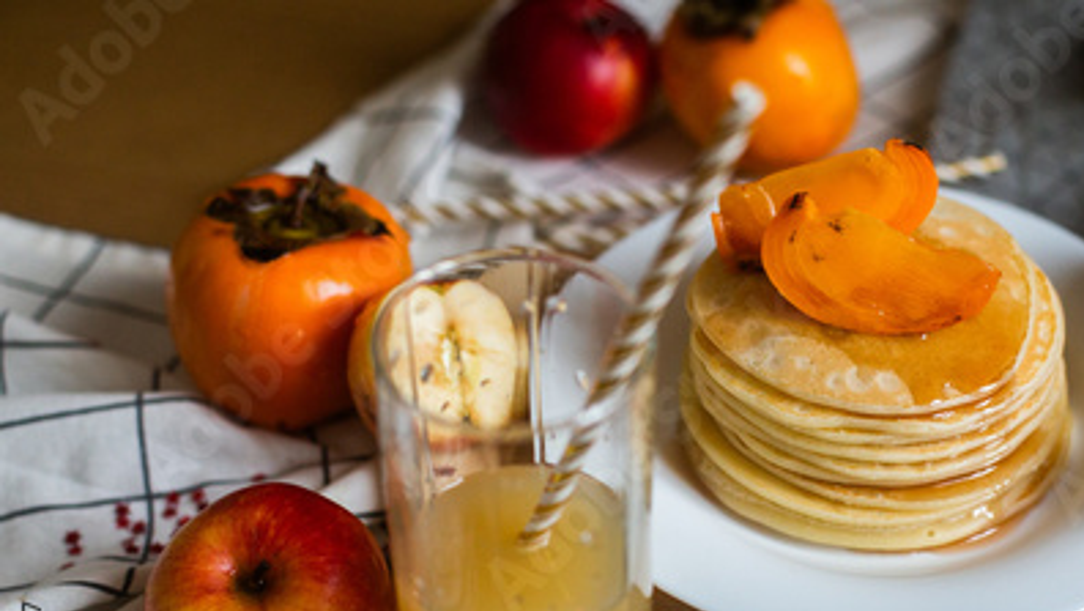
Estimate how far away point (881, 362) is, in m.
0.61
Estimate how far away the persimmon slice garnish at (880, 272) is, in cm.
61.0
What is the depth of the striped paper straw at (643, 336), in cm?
48.1
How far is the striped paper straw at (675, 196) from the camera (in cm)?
79.2
